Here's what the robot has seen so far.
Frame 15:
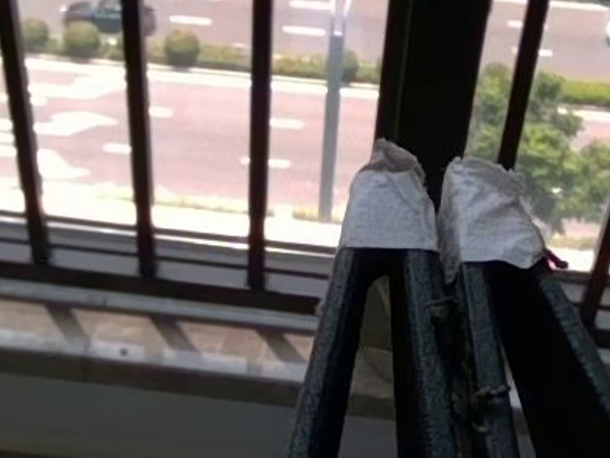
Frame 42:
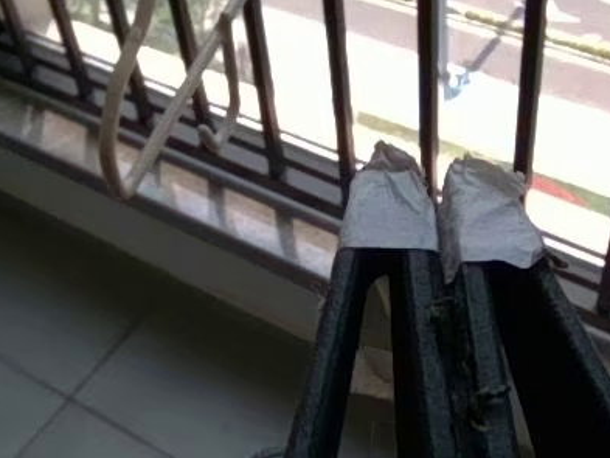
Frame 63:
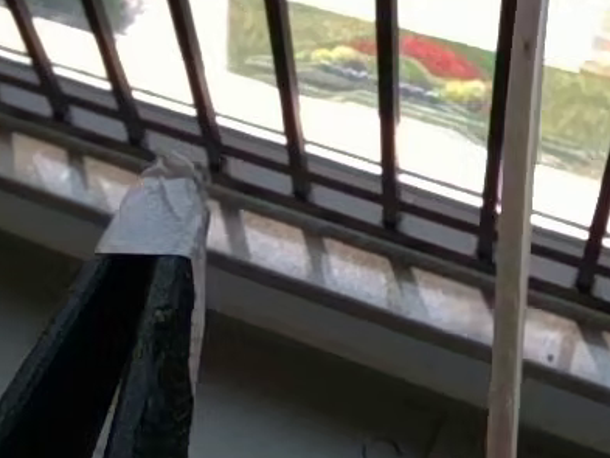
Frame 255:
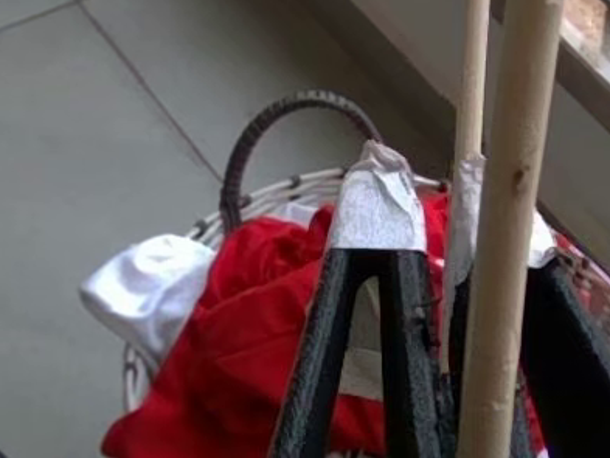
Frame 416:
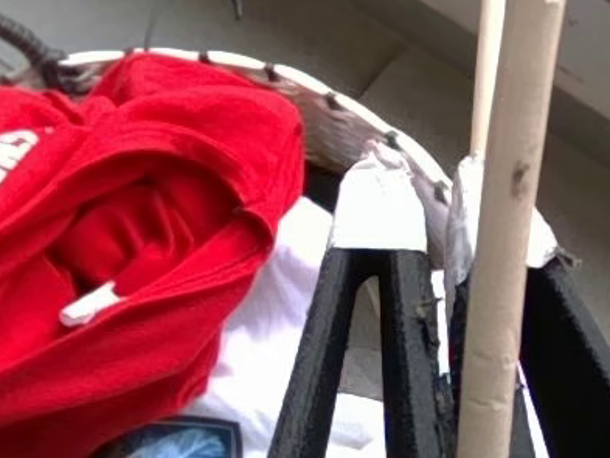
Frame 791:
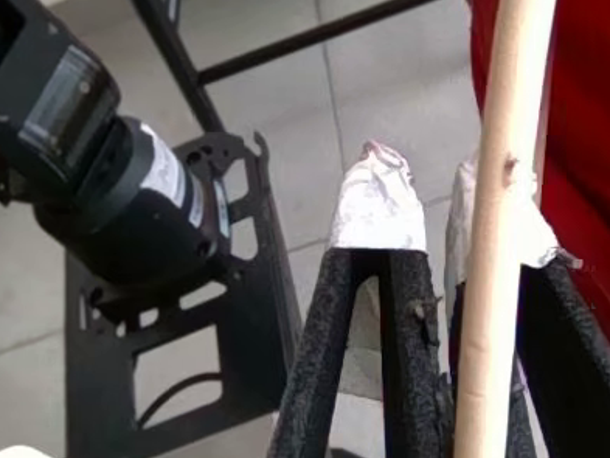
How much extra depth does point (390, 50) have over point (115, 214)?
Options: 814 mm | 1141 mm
814 mm
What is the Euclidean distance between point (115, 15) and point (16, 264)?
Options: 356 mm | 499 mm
499 mm
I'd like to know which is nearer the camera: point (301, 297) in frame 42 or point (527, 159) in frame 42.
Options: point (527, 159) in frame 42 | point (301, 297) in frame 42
point (527, 159) in frame 42
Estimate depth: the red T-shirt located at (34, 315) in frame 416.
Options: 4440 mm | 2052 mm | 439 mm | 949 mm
439 mm
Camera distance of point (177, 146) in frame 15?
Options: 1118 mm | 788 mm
1118 mm
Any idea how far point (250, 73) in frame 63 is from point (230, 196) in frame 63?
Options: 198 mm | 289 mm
198 mm
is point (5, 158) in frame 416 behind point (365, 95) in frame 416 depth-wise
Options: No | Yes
No
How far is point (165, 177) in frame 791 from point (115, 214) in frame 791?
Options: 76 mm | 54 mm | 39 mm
39 mm
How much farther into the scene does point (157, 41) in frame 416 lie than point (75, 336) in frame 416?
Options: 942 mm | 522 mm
522 mm
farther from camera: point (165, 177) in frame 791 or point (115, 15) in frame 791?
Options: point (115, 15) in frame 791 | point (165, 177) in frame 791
point (115, 15) in frame 791
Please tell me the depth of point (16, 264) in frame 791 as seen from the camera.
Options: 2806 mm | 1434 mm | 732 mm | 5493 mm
1434 mm
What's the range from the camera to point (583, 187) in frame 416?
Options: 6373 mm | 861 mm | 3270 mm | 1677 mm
861 mm
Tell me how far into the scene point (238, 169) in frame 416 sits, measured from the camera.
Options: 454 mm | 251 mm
454 mm
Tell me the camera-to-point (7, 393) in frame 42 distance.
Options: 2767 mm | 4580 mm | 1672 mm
1672 mm
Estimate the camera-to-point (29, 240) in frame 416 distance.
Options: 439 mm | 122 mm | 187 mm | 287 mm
439 mm
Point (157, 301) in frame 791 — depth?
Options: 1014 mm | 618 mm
618 mm
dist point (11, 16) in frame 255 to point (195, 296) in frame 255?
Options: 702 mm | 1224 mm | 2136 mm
702 mm
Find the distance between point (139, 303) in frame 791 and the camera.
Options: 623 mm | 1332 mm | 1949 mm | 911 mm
623 mm
